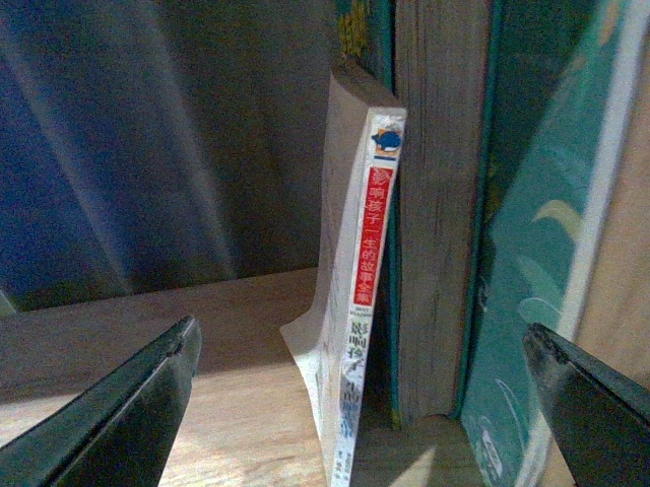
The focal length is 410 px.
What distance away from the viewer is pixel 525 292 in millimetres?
151

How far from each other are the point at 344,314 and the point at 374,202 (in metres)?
0.047

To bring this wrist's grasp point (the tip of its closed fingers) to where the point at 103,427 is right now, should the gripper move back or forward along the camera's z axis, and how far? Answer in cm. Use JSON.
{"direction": "back", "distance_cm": 3.7}

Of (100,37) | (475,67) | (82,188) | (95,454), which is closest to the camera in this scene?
(95,454)

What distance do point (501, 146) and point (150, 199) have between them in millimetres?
383

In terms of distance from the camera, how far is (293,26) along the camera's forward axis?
1.166 ft

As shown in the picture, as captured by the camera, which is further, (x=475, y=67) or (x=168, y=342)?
(x=475, y=67)

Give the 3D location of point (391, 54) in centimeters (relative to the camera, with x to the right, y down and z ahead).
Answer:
(2.4, -6.9, 14.3)

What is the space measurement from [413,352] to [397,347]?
0.012 metres

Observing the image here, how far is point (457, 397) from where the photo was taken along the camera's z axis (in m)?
0.246

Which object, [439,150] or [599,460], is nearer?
[599,460]

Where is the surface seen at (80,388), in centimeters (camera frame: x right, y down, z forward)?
(-20.5, 11.7, 33.8)

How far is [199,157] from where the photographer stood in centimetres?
41.7

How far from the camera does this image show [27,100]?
1.228 ft

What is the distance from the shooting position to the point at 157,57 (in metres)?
0.362

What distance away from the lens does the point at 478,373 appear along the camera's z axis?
0.215 metres

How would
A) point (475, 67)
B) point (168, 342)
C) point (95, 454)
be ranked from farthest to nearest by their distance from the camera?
point (475, 67) → point (168, 342) → point (95, 454)

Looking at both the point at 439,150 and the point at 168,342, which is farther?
the point at 439,150

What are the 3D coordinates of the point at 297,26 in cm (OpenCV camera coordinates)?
(-2.4, -19.7, 35.6)

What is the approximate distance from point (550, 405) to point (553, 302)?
0.052 meters

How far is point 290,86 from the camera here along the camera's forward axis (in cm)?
38.4

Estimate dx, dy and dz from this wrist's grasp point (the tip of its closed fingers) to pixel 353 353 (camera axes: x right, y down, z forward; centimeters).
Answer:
(0.2, 1.7, 4.8)

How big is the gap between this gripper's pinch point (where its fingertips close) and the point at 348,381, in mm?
64

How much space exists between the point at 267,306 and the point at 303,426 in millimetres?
150

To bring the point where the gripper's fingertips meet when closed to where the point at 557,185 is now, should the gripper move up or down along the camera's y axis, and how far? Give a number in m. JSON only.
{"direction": "up", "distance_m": 0.041}

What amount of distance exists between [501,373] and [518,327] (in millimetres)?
37

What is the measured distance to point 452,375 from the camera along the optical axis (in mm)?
238
